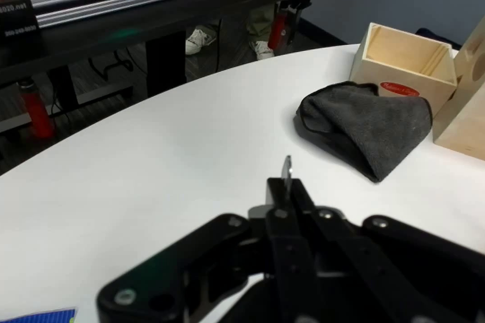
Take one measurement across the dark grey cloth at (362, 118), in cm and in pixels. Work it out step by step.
Physical span ≈ 13.9 cm
Edge pixels: (318, 90), (412, 149)
Span in the image = √((412 - 318)² + (149 - 90)²) = 111 px
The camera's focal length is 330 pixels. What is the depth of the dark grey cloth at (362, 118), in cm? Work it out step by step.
Distance = focal length × physical span / span in the image = 330 × 13.9 / 111 = 41.3 cm
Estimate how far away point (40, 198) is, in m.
0.329
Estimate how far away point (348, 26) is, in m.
1.979
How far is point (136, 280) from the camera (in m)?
0.091
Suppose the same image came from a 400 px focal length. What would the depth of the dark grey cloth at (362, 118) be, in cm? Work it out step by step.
Distance = focal length × physical span / span in the image = 400 × 13.9 / 111 = 50.1 cm
